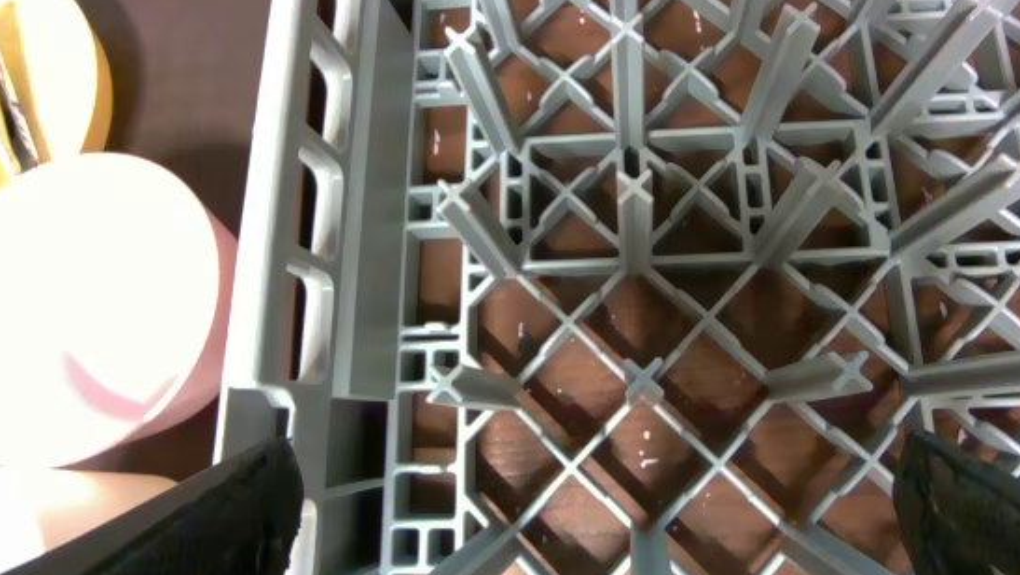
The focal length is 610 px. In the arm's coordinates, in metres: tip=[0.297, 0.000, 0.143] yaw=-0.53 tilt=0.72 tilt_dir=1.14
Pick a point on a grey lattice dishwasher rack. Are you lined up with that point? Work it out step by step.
Grey lattice dishwasher rack: at (629, 269)
Where the gripper would land, going straight down: (619, 463)
Gap right in the picture ≈ 0.005 m
Gap up in the picture ≈ 0.072 m
Picture right, in the arm's axes = (cos(yaw), sin(yaw)) = (cos(-0.53), sin(-0.53)) = (0.863, -0.506)
Picture up, in the arm's axes = (-sin(yaw), cos(yaw)) = (0.506, 0.863)
Move = gap right × picture right + gap up × picture up = 0.005 × (0.863, -0.506) + 0.072 × (0.506, 0.863) = (0.041, 0.060) m
Goal = tip + move = (0.297, 0.000) + (0.041, 0.060) = (0.338, 0.060) m
Distance to move = √(0.041² + 0.060²) = 0.073 m
Lined up (within 0.02 m)? 0.073 ≥ 0.02, so no
